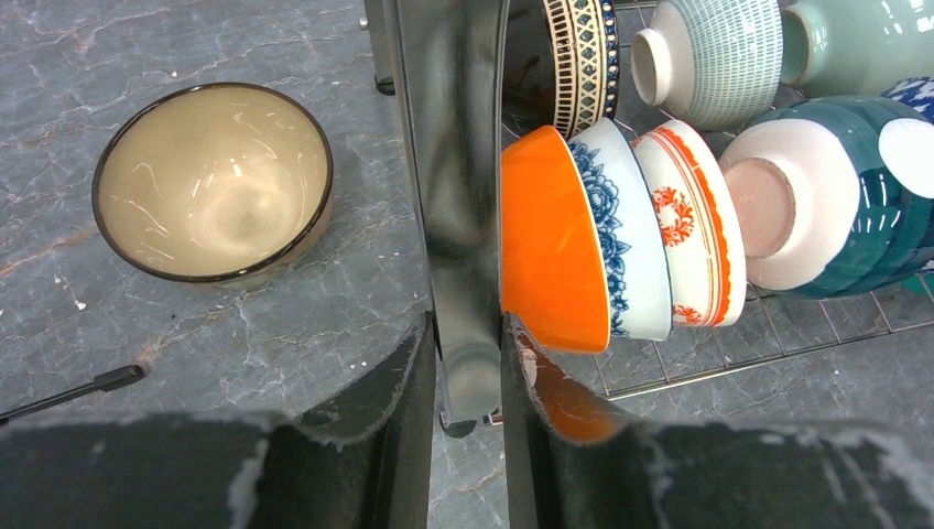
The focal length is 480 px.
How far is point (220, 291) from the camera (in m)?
0.312
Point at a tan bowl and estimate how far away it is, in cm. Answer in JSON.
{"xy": [212, 192], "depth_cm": 31.4}
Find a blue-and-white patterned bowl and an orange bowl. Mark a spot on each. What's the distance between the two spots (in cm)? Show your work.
Blue-and-white patterned bowl: pixel (605, 159), depth ≈ 20.7 cm
Orange bowl: pixel (555, 292), depth ≈ 19.8 cm
Offset across the image ≈ 6.2 cm
Depth offset = 20.7 - 19.8 = 0.9 cm
Total distance = sqrt(offset across the image^2 + depth offset^2) = sqrt(6.2^2 + 0.9^2) = 6.3 cm
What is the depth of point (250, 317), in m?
0.308
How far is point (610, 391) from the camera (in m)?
0.311
